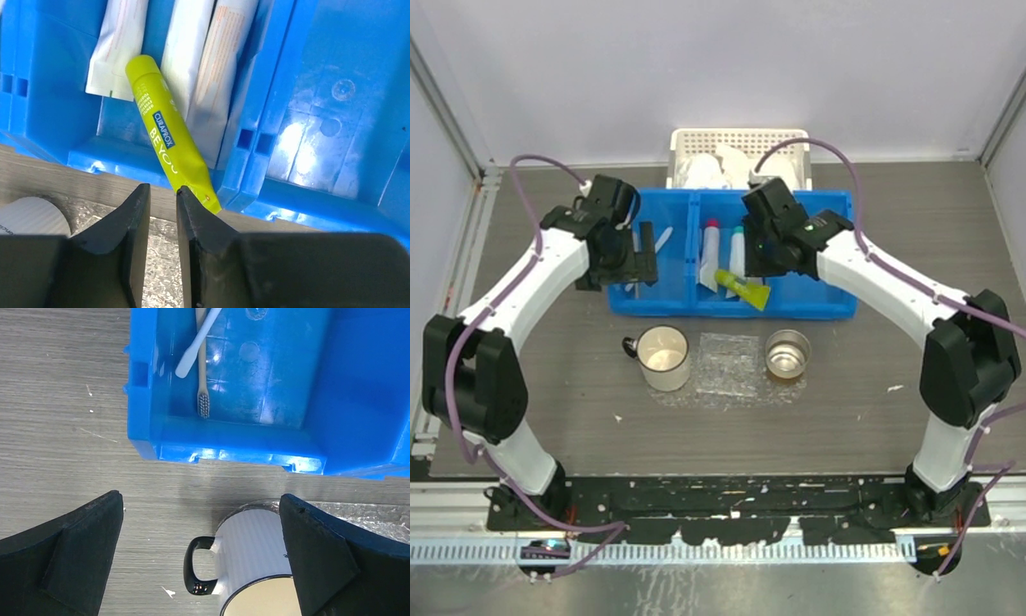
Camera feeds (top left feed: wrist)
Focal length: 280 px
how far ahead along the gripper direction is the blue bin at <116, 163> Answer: 65 millimeters
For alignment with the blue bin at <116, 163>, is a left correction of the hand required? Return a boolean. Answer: true
